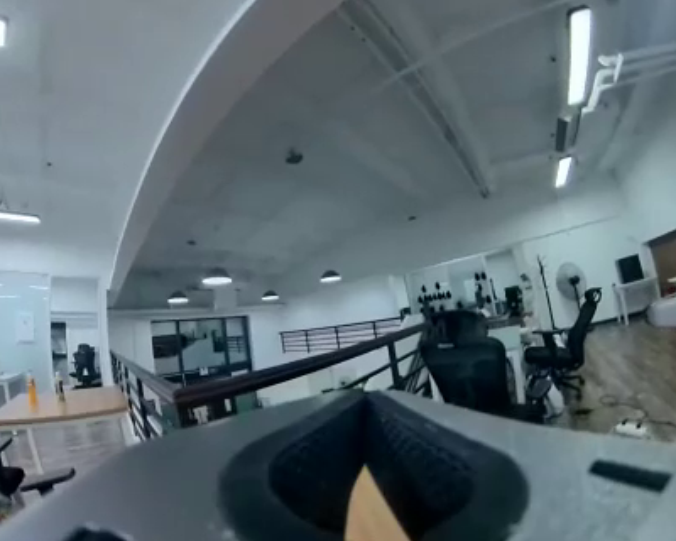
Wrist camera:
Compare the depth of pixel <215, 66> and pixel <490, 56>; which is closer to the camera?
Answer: Pixel <215, 66>
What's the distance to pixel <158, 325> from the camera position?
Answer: 5.72 meters
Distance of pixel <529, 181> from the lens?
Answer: 4.38 meters
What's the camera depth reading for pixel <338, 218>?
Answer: 5.42 meters
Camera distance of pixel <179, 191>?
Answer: 3.63 meters
